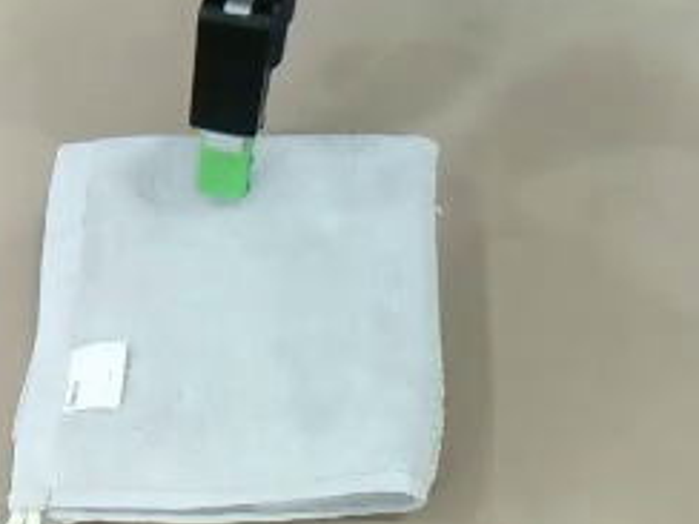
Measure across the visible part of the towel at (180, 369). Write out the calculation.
Real span: about 17.9 cm
Opposite edges: (30, 369), (439, 369)
Apparent span = 439 - 30 = 409 px
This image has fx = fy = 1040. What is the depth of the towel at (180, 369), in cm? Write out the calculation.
Distance from the camera = focal length * real span / apparent span = 1040 * 17.9 / 409 = 45.5 cm
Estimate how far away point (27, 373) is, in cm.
44.5
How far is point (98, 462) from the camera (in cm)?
41.9
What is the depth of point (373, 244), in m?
0.47
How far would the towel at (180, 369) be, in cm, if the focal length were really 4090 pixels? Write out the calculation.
Distance from the camera = focal length * real span / apparent span = 4090 * 17.9 / 409 = 179.0 cm
